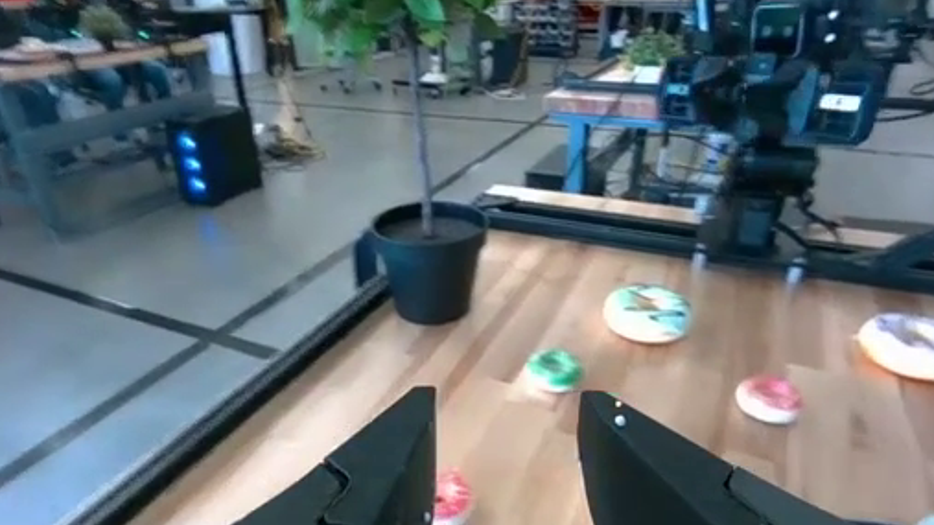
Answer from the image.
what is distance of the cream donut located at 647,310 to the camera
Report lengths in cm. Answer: It's 59.8 centimeters away.
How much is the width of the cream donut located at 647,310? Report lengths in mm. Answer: 84 millimeters or so.
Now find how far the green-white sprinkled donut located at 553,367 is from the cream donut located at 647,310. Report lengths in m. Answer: My estimate is 0.129 meters.
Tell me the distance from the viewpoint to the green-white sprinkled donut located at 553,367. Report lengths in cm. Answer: Somewhere near 54.0 centimeters.
